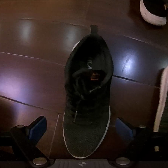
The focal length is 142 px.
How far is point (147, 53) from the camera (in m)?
0.34
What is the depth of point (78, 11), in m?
0.35
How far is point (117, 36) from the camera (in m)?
0.34
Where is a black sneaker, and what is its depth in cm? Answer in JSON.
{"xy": [87, 100], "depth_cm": 25.3}
